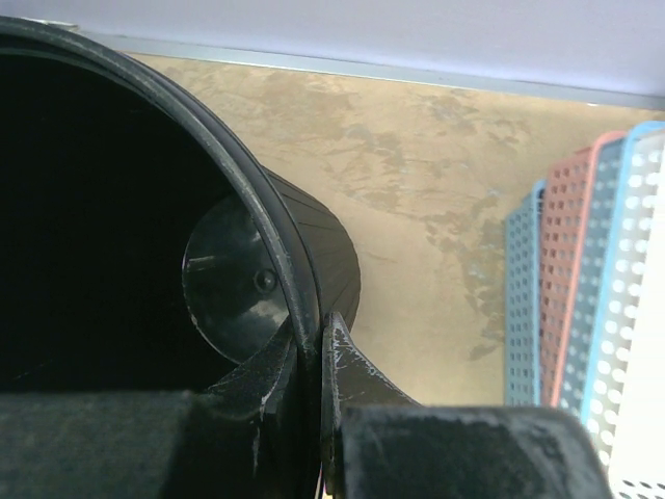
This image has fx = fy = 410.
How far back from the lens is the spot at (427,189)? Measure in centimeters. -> 48.3
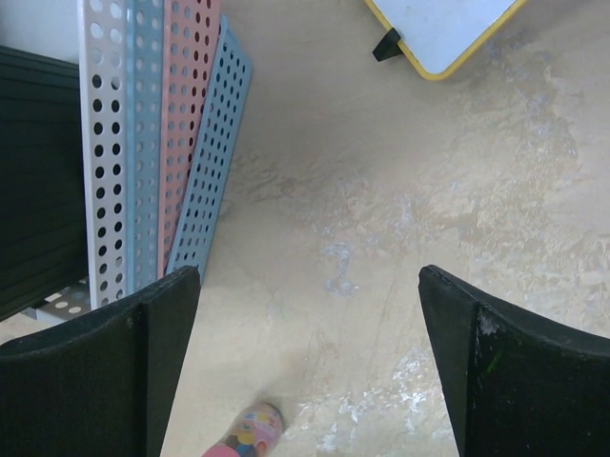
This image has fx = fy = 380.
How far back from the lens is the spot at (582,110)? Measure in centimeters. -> 33.8
